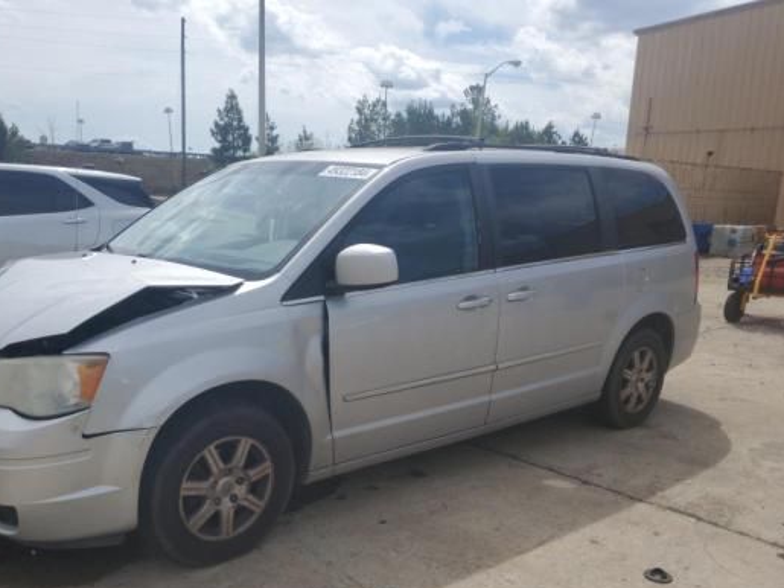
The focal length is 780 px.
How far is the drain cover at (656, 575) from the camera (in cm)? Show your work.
Edges: (644, 570), (672, 581)
True size ≈ 13.3 cm
Size in pixels = √((672 - 644)² + (581 - 570)²) = 30 px
Depth = focal length · true size / size in pixels = 780 · 13.3 / 30 = 345.8 cm
